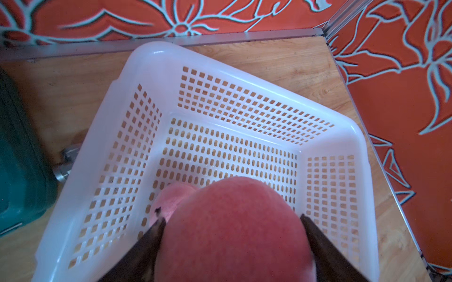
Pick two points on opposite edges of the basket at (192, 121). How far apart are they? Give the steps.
True span ≈ 36.4 cm
Opposite edges: (75, 162), (367, 161)
Span in pixels = √((367 − 75)² + (162 − 161)²) = 292 px
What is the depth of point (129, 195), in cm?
19.8
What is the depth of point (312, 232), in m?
0.07
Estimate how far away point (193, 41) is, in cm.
31.9
